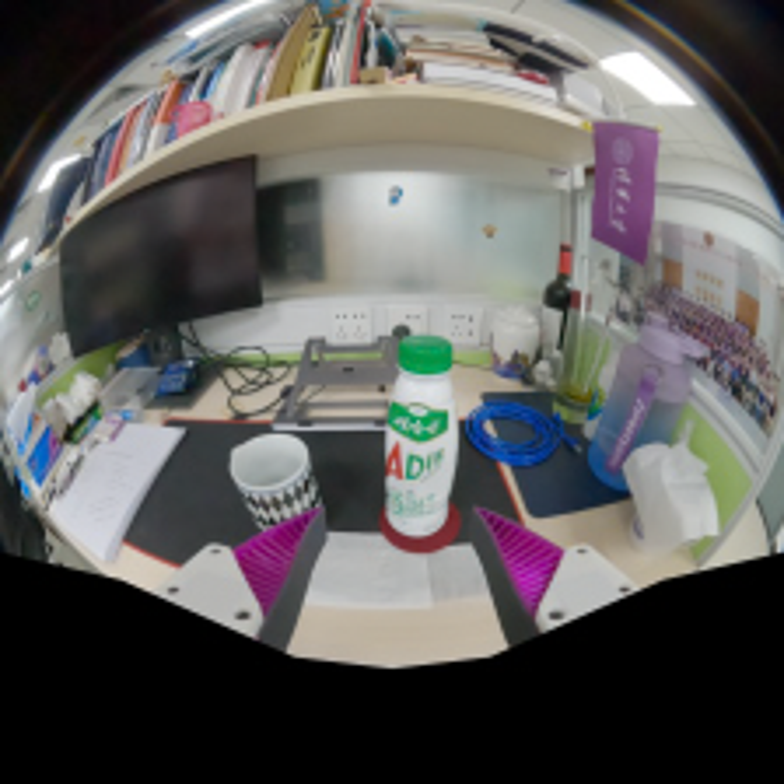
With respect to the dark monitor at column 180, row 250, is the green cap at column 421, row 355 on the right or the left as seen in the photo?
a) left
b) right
b
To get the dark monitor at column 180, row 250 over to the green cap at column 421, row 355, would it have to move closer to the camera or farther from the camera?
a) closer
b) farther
a
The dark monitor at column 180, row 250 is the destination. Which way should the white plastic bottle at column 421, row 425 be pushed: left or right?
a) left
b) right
a
